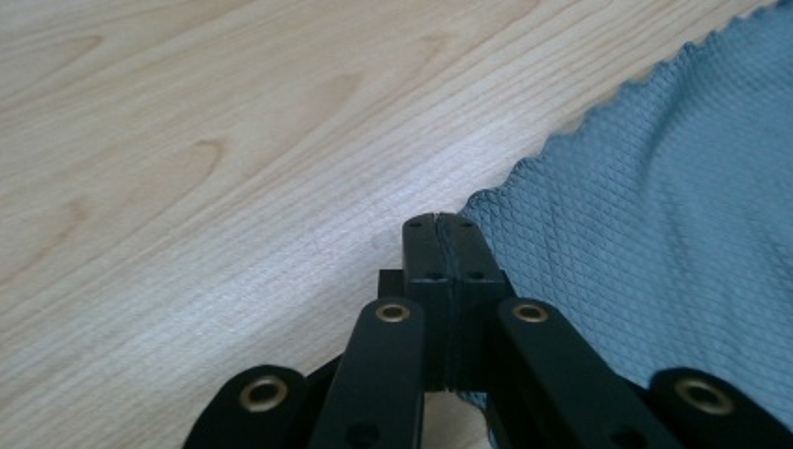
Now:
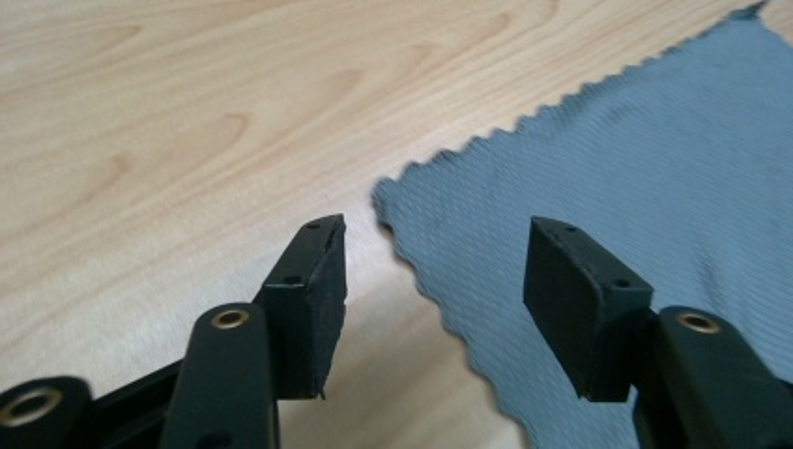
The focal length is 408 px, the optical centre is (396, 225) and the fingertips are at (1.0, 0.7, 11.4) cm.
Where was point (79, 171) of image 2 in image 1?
[30, 222]
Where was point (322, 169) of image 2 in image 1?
[311, 206]
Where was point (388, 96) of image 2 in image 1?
[391, 106]
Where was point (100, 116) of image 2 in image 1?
[54, 152]
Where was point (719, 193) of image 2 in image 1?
out of view
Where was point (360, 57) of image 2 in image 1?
[357, 56]
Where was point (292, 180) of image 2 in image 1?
[275, 222]
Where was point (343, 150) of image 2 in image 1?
[335, 181]
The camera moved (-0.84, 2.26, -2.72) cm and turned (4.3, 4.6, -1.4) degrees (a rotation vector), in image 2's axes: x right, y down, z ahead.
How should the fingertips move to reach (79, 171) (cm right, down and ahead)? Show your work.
Match in image 1: (30, 222)
Lens distortion: small
With the camera's turn undone = (30, 222) rotated by (-4.3, -4.6, 1.4) degrees = (-35, 244)
Disparity in x = -35 - 79 = -114 px
Pixels from centre = -35 - 396 = -431 px
Depth = (focal length * move right - pixels from centre * move ahead) / disparity = (408 * (-0.84) - (-431) * (-2.72)) / (-114) = (-342.72 - 1172.32) / (-114) = -1515.04 / (-114) = 13.3 cm
Right of the camera: about -10.5 cm
Down from the camera: about -1.8 cm
From the fingertips = (right, down, depth) - fingertips = (-10.5, -1.8, 13.3) - (1.0, 0.7, 11.4) = (-11.5, -2.5, 1.9) cm
If I closed now, would that point be between the fingertips? no
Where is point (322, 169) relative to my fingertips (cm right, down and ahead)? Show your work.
Match in image 1: (311, 206)
Lens distortion: small
With the camera's turn undone = (311, 206) rotated by (-4.3, -4.6, 1.4) degrees = (276, 234)
Disparity in y = 234 - 169 = 65 px
Pixels from centre = 234 - 225 = 9 px
Depth = (focal length * move down - pixels from centre * move ahead) / disparity = (408 * 2.26 - 9 * (-2.72)) / 65 = (922.08 - (-24.48)) / 65 = 946.56 / 65 = 14.6 cm
Right of the camera = (x - centre x) * depth / focal length = (322 - 396) * 14.6 / 408 = -2.6 cm
Down from the camera = (y - centre y) * depth / focal length = (169 - 225) * 14.6 / 408 = -2.0 cm
From the fingertips = (right, down, depth) - fingertips = (-2.6, -2.0, 14.6) - (1.0, 0.7, 11.4) = (-3.6, -2.7, 3.2) cm
If I closed now, would that point be between the fingertips? no
